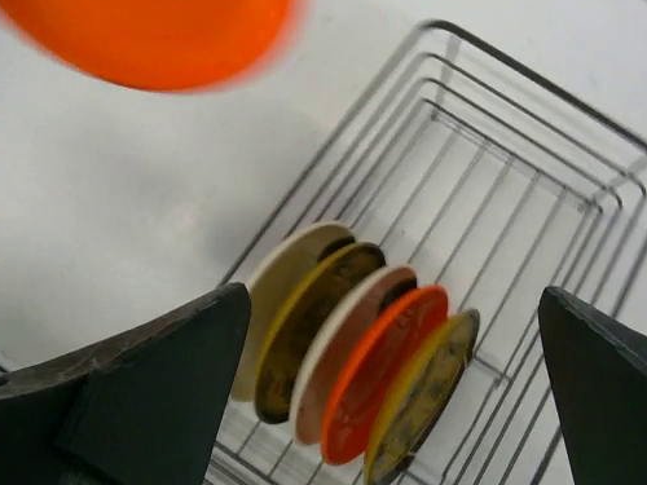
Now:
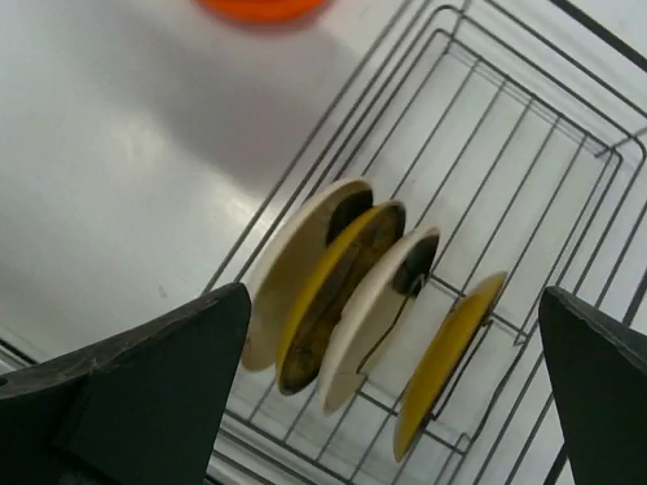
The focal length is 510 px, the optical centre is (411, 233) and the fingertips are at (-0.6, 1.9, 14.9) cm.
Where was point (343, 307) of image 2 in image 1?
[318, 331]
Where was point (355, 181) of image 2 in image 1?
[330, 226]
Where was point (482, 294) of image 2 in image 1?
[453, 319]
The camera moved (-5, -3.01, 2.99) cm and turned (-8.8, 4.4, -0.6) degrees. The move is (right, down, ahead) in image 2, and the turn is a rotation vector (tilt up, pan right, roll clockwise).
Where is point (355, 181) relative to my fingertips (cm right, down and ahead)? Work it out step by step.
Match in image 1: (330, 226)
Lens distortion: small
Corrected for the turn = (330, 226) rotated by (8.8, -4.4, 0.6) degrees = (288, 145)
Shift in x = 288 - 355 = -67 px
Pixels from centre = 288 - 411 = -123 px
Depth = (focal length * move right - pixels from centre * move ahead) / shift = (510 * (-5) - (-123) * 2.99) / (-67) = (-2550 - (-367.77)) / (-67) = -2182.23 / (-67) = 32.6 cm
Right of the camera = (x - centre x) * depth / focal length = (355 - 411) * 32.6 / 510 = -3.6 cm
Down from the camera = (y - centre y) * depth / focal length = (181 - 233) * 32.6 / 510 = -3.3 cm
Offset = (right, down, depth) - fingertips = (-3.6, -3.3, 32.6) - (-0.6, 1.9, 14.9) = (-3.0, -5.2, 17.7) cm
Would closing now pinch that exact spot? no
